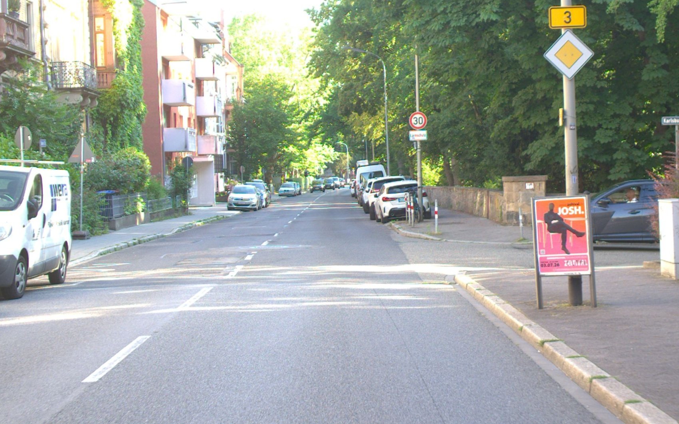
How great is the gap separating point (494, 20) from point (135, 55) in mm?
24529

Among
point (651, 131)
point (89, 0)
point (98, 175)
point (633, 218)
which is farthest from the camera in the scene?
point (89, 0)

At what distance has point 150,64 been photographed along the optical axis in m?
69.5

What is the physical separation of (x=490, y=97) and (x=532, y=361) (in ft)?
134

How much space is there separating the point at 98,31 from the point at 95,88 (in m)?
8.03

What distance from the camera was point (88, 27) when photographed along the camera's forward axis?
182 feet

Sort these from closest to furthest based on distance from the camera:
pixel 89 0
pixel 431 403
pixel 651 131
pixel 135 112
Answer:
pixel 431 403
pixel 651 131
pixel 89 0
pixel 135 112

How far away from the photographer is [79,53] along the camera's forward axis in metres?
52.4

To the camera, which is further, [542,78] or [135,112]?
[135,112]

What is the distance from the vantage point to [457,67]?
52.5 m

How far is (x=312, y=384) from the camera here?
1049cm

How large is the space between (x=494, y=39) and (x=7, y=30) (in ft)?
46.2

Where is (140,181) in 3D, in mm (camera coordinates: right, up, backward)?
(-7385, 1139, -51123)

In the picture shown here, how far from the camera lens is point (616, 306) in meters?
15.6

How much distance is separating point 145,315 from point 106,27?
4307cm

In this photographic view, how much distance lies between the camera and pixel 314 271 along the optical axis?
24316 mm

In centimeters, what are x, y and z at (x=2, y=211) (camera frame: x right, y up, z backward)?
(-484, 1, -1972)

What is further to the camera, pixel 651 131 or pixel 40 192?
pixel 651 131

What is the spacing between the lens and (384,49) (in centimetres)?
7530

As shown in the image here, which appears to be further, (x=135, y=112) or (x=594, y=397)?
(x=135, y=112)

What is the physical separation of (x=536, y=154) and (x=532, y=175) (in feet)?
2.71

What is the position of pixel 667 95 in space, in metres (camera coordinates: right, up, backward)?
(9.83, 3.47, -41.06)

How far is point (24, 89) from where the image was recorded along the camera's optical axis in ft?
129
